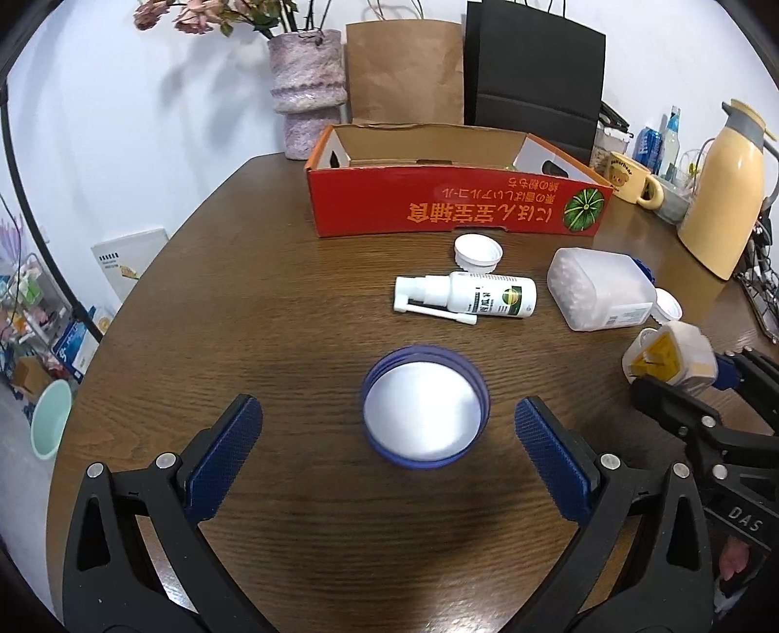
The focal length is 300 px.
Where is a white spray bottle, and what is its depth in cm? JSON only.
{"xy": [468, 297], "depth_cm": 18.8}
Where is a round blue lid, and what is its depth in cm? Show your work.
Pixel: (425, 408)
Edges: (361, 407), (490, 407)
Apparent size = 490 − 361 = 129 px
Actual size ≈ 6.8 cm
Depth = focal length × actual size / apparent size = 300 × 6.8 / 129 = 15.8 cm
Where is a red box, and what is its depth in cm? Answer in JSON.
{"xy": [458, 207], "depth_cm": 26.1}
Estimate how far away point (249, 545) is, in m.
0.100
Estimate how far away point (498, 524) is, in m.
0.109
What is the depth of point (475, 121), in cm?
41.4
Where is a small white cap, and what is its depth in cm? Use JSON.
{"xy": [477, 252], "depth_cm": 23.3}
